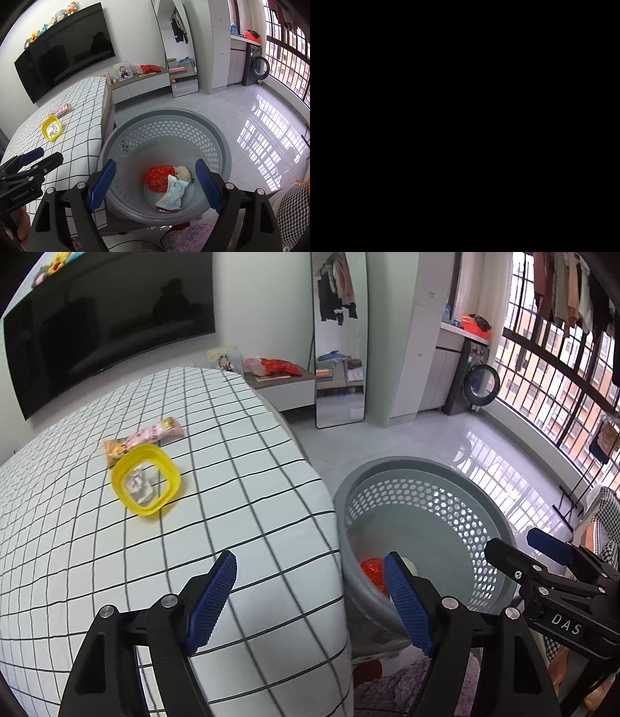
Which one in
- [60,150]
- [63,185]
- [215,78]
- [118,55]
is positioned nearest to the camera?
[63,185]

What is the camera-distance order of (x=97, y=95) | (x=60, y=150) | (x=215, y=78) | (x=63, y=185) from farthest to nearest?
(x=215, y=78)
(x=97, y=95)
(x=60, y=150)
(x=63, y=185)

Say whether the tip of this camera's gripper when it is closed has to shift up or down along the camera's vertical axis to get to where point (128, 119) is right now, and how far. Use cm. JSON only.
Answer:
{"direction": "up", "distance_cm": 6.7}

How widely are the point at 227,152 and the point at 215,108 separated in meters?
1.301

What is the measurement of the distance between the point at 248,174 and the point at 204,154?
842mm

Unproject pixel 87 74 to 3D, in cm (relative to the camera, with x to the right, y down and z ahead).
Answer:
(-86.7, -73.1, 119.4)

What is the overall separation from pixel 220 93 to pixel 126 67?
53.21 inches

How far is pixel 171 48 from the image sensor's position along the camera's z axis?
3.856 feet

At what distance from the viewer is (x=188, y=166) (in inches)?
15.06

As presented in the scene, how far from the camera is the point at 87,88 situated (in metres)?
0.461

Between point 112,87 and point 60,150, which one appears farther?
point 112,87

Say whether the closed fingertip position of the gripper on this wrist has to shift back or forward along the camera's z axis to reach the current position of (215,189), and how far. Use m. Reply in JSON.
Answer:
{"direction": "back", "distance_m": 0.059}

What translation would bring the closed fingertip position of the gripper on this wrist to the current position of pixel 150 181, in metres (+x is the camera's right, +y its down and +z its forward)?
(-0.018, 0.124, 0.236)

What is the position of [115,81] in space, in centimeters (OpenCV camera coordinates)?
(-51.3, -64.3, 135.1)

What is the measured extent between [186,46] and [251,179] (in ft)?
5.298

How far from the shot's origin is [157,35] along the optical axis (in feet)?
3.676

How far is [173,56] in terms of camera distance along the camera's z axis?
1249 millimetres

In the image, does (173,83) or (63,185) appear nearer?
(63,185)

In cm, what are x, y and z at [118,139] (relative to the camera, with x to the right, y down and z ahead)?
(-8.9, 1.7, 27.7)

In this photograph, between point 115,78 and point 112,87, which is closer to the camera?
point 112,87

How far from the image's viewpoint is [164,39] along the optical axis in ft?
3.540

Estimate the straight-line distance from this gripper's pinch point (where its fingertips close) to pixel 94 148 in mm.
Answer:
154

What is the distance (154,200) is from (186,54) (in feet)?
5.183

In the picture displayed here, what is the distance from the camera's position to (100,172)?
0.285ft

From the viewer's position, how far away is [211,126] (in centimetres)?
23.5

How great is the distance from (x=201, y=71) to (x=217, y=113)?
65.0cm

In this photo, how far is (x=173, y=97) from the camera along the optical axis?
1.566 metres
